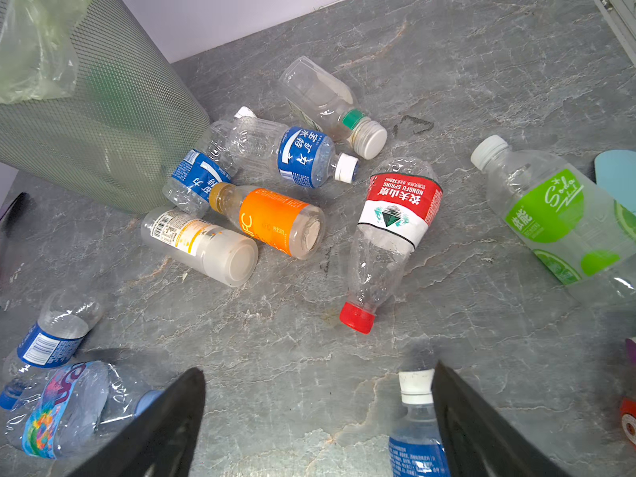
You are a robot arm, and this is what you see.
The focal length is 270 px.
Determine the distance from the spot at pixel (408,430) to the spot at pixel (524,260). Give it in cm. Round it. Number only.
18

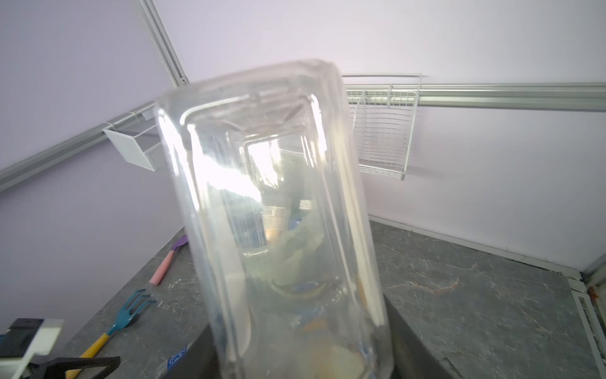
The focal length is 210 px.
Determine the distance from the spot at pixel (58,89) to the spot at pixel (521,61). Give it in cm. Round it. Number only.
97

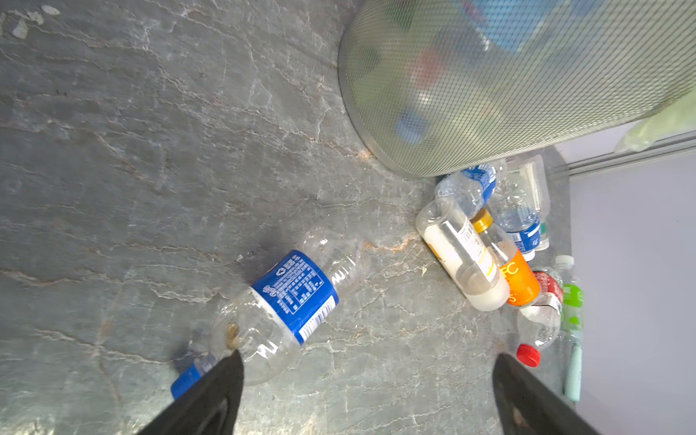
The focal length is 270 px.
Determine the distance from the spot at pixel (150,182) to the spot at pixel (161,137). Give it in cm. Round it. Number only.
3

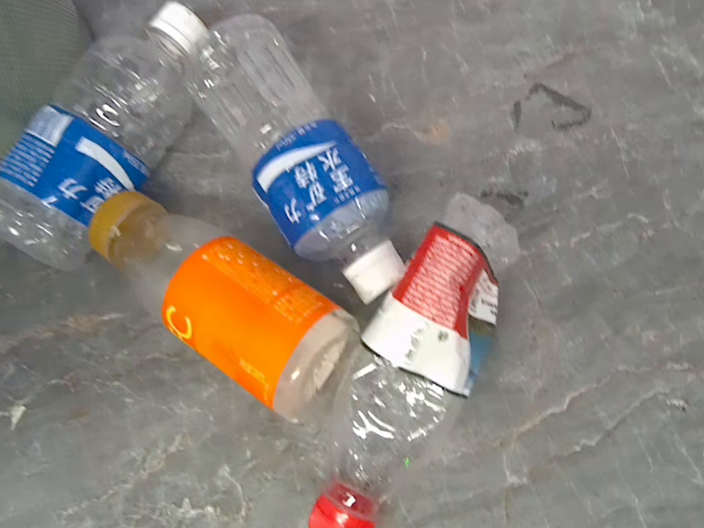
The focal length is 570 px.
Determine the distance from the spot at pixel (194,171) to the spot at pixel (335,383). Give it in cm. Round it. Number only.
17

